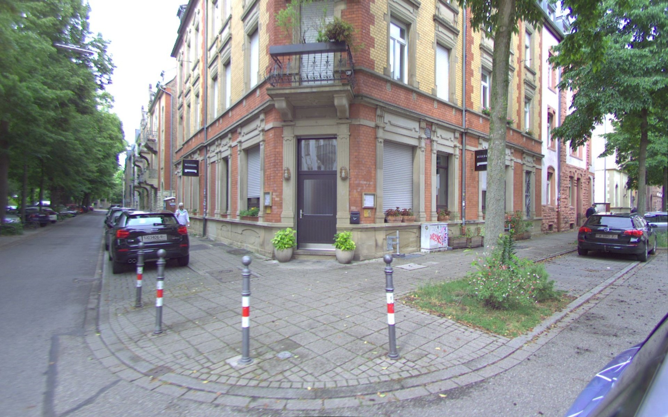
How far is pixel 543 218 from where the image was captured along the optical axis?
764 inches

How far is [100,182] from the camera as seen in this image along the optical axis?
204 feet

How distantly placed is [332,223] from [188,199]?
12.8m

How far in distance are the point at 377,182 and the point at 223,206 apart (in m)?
7.40

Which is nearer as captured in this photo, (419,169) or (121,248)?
(121,248)

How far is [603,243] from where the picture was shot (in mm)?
10904

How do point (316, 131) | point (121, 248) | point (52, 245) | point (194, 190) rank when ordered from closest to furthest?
point (121, 248)
point (316, 131)
point (52, 245)
point (194, 190)

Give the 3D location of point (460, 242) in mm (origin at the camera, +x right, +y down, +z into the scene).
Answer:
(4607, 1297, 12178)

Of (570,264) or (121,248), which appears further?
(570,264)

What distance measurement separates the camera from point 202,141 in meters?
16.7

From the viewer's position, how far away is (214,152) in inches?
590

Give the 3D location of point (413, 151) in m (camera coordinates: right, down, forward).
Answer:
(2.74, -1.68, 11.34)

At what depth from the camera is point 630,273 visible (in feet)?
27.7

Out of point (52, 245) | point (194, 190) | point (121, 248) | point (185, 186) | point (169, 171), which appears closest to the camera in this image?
point (121, 248)

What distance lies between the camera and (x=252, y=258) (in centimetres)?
993

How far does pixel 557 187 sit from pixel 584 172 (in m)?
5.45

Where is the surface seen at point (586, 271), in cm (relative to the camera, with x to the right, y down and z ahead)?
(641, 160, 863)

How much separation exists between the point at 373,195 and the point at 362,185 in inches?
19.6

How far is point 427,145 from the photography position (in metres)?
11.6

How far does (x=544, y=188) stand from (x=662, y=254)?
7808 millimetres

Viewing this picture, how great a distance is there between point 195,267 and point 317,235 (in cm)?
335

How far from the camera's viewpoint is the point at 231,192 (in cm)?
1313
